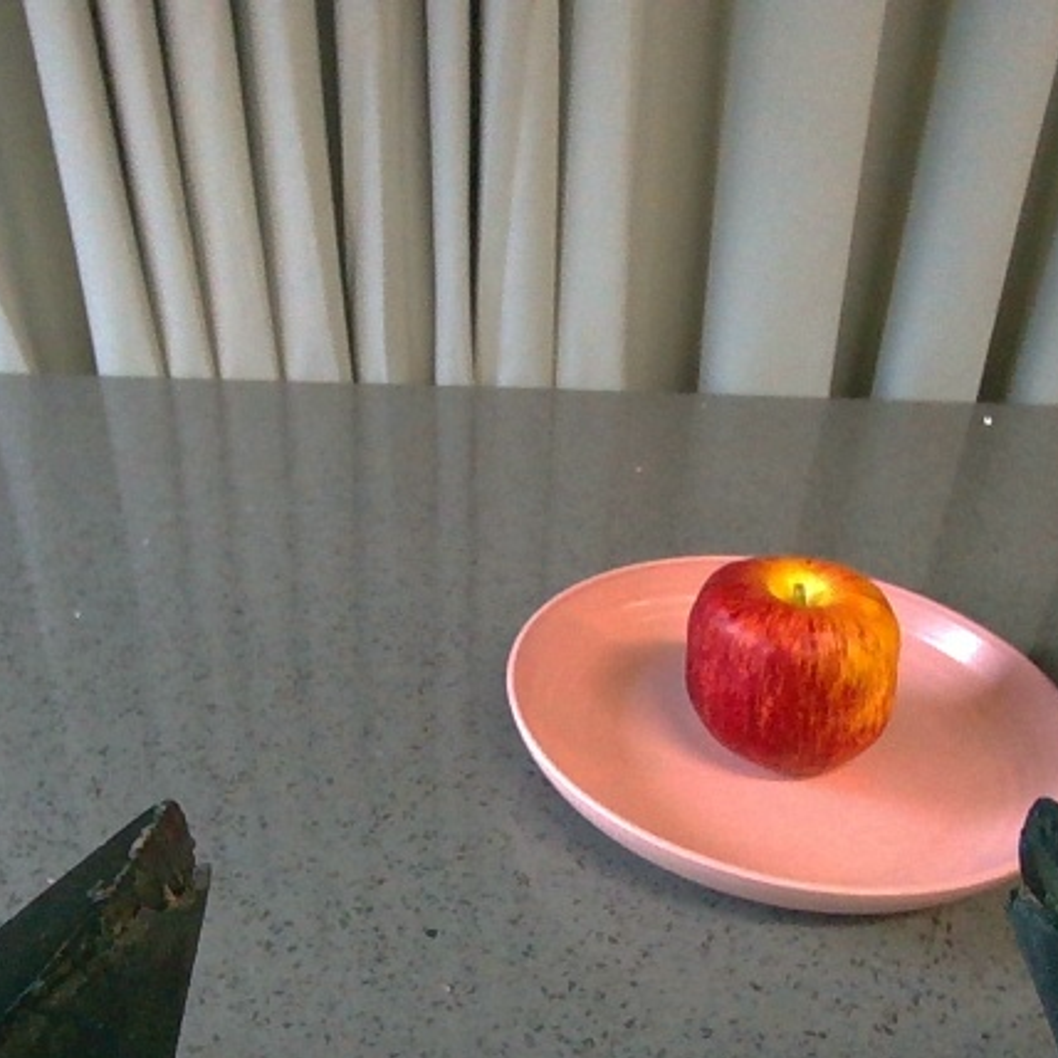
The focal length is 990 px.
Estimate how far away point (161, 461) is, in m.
0.589
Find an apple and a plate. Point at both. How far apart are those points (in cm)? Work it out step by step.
Apple: pixel (789, 661), depth ≈ 30.4 cm
Plate: pixel (910, 826), depth ≈ 31.5 cm
Offset across the image ≈ 6.9 cm
Depth offset = 31.5 − 30.4 = 1.1 cm
Total distance = √(offset across the image² + depth offset²) = √(6.9² + 1.1²) = 7.0 cm
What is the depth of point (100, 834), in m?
0.309
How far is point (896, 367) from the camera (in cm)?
71.8
